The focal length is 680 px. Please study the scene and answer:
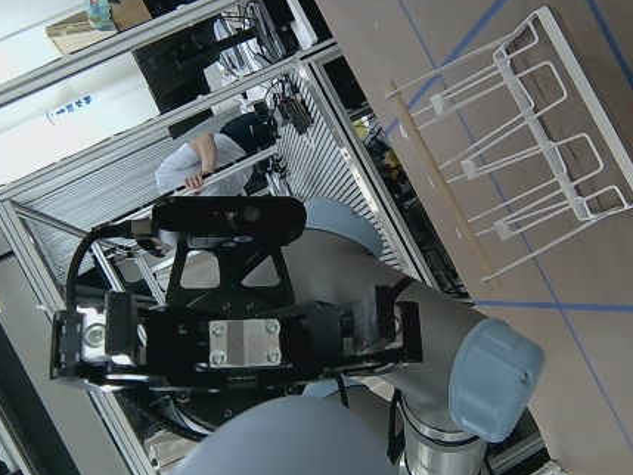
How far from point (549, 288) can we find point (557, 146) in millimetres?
301

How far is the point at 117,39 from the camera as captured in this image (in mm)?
1381

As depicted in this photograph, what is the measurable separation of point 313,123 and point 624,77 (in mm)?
1656

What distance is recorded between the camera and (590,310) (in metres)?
0.919

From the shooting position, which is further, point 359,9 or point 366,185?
point 366,185

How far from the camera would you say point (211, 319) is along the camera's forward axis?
29.3cm

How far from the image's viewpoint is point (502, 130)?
2.991 feet

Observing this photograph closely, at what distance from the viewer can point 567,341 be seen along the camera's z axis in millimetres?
1044

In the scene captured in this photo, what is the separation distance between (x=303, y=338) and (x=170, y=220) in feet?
0.397

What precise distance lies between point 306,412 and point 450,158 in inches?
39.75

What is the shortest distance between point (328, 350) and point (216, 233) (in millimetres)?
118

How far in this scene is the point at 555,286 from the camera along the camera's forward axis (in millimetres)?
995

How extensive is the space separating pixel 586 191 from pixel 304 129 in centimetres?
161.6

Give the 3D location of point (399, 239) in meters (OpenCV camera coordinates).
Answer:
(0.246, 0.007, 2.013)

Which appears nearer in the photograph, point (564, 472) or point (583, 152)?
point (583, 152)

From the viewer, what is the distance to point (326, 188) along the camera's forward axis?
2562mm

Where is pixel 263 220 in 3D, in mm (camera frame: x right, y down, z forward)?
(-30, -9, 386)

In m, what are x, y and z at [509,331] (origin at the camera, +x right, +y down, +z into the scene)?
(0.139, 0.068, 0.482)

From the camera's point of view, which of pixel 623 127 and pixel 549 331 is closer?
pixel 623 127

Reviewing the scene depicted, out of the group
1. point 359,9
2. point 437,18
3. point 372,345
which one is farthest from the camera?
point 359,9

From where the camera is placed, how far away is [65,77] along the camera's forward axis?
4.533ft

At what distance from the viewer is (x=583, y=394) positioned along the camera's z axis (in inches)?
42.49

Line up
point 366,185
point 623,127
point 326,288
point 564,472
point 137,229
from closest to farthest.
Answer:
point 137,229 < point 326,288 < point 623,127 < point 564,472 < point 366,185
